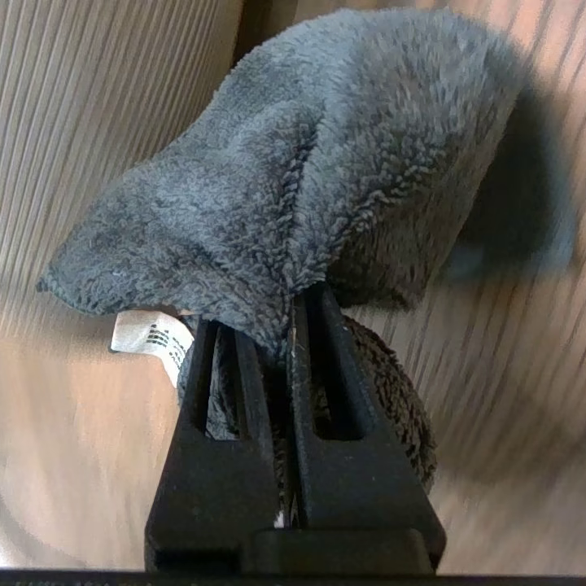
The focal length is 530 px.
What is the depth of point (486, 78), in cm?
12.0
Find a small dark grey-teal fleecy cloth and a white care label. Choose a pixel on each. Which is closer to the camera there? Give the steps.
Small dark grey-teal fleecy cloth: pixel (302, 172), depth: about 11.2 cm
White care label: pixel (147, 338), depth: about 13.3 cm
Compare the depths: 11.2 < 13.3
Closer to the camera: small dark grey-teal fleecy cloth
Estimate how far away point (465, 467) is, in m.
0.202
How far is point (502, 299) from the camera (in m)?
0.175
